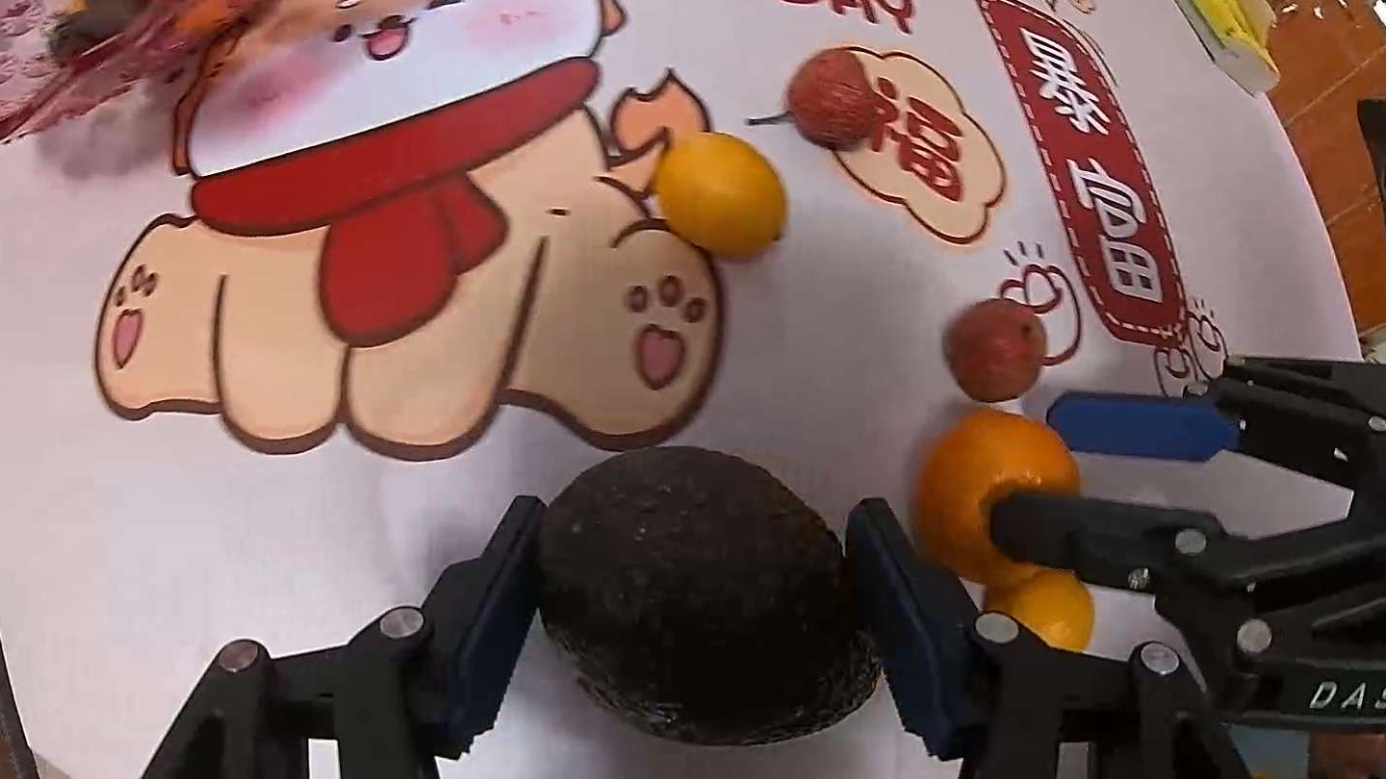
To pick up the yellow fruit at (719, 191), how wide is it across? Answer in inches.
1.4 inches

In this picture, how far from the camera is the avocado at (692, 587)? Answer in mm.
86 millimeters

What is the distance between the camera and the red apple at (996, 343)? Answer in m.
0.152 meters

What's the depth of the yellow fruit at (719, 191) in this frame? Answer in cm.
14.5 centimeters

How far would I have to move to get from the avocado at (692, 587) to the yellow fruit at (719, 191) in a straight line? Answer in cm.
9.7 centimeters

